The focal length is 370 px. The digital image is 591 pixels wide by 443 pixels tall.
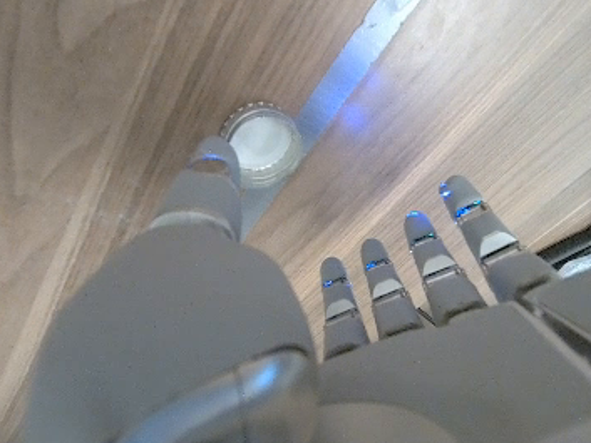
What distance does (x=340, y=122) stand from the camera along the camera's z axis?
0.654 ft

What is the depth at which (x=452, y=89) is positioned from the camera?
0.20m

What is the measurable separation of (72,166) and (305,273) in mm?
168

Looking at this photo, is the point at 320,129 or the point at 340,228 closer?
the point at 320,129

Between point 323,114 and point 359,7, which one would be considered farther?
point 323,114

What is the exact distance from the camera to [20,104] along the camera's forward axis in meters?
0.15

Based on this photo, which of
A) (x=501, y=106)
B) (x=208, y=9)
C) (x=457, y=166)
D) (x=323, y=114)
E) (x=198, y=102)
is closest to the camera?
(x=208, y=9)

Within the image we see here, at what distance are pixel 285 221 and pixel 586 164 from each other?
27.4cm

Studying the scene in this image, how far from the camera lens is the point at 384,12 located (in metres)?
0.16

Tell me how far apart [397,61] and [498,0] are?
0.178 feet

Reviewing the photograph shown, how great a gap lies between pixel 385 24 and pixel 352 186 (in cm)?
9.2

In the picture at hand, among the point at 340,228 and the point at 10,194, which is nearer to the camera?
the point at 10,194

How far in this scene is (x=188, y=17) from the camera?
146mm

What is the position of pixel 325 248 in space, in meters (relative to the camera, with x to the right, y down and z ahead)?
(0.024, 0.019, 0.276)

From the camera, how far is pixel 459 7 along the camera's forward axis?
6.78 inches

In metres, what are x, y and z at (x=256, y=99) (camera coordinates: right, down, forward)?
(-0.017, -0.052, 0.176)

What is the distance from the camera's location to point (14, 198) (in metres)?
0.18

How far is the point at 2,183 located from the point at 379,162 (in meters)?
0.19

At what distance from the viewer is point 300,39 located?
0.16 metres

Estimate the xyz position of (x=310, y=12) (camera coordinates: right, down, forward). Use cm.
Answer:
(0.7, -7.8, 15.6)

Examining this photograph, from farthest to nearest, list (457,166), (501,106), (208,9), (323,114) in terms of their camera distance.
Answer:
1. (457,166)
2. (501,106)
3. (323,114)
4. (208,9)

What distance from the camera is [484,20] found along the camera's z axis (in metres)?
0.18

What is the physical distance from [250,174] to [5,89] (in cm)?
9.8
